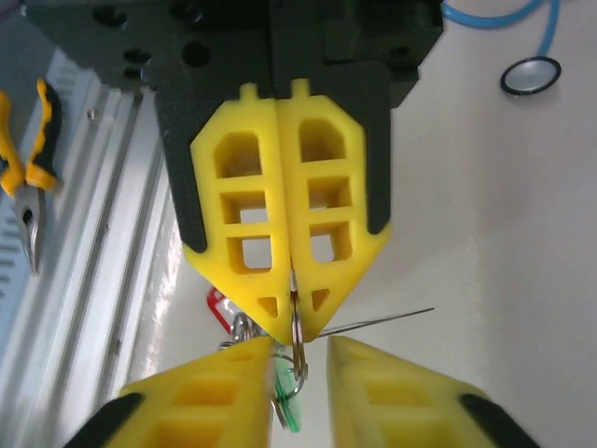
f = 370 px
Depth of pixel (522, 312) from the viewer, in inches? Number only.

10.9

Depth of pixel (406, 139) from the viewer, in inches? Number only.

12.5

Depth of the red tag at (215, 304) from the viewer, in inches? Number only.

10.6

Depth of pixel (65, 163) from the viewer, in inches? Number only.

11.7

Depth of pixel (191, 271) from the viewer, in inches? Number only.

10.9

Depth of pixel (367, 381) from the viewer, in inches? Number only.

2.8

